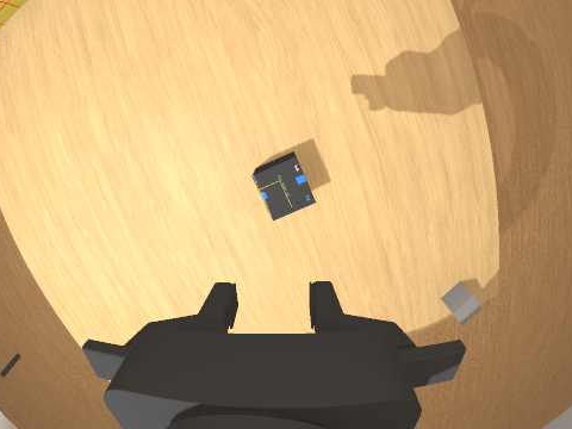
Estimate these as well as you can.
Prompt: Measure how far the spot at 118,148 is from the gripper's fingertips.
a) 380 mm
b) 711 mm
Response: a) 380 mm

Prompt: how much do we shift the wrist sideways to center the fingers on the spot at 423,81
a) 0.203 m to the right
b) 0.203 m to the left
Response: a) 0.203 m to the right

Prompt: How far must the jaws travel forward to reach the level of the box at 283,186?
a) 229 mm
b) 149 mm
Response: a) 229 mm

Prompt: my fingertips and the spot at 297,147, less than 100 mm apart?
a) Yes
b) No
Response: b) No

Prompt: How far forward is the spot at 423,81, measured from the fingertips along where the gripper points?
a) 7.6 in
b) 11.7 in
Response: b) 11.7 in

